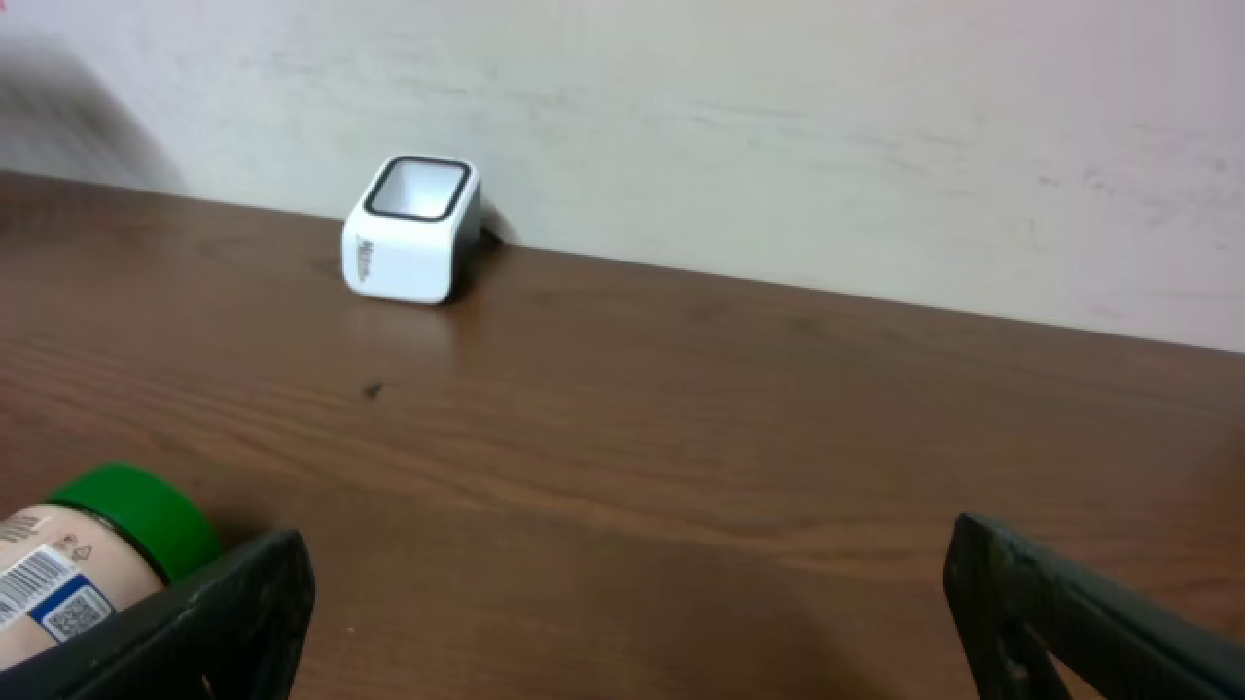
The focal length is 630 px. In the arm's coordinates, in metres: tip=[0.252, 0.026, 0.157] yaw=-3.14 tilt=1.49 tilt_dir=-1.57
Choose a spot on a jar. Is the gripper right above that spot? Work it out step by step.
Jar: at (113, 537)
Spot straight below the gripper: below the image
Error right in the image ≈ -0.166 m
Error up in the image ≈ 0.087 m
Image right, in the arm's axes = (cos(yaw), sin(yaw)) = (cos(-3.14), sin(-3.14)) = (-1.000, -0.002)
Image up, in the arm's axes = (-sin(yaw), cos(yaw)) = (0.002, -1.000)
Move = error right × image right + error up × image up = -0.166 × (-1.000, -0.002) + 0.087 × (0.002, -1.000) = (0.166, -0.087) m
Target = tip + move = (0.252, 0.026) + (0.166, -0.087) = (0.418, -0.061) m
Length of the move = √(0.166² + (-0.087)²) = 0.187 m
Lined up (within 0.02 m)? 0.187 ≥ 0.02, so no
